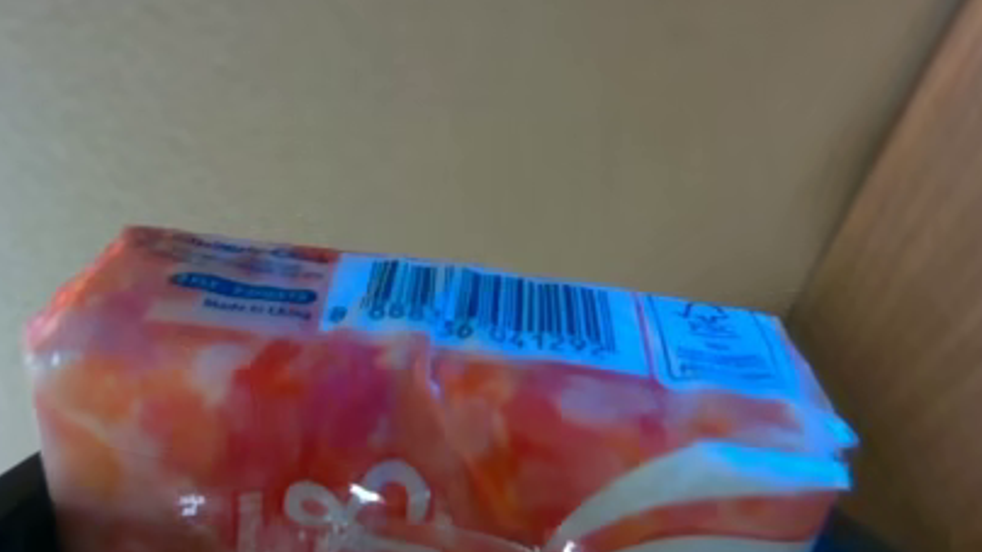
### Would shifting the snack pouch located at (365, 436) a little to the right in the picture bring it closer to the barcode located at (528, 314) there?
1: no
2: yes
2: yes

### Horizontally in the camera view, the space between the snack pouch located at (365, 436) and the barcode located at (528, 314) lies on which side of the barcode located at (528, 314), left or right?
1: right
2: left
2: left

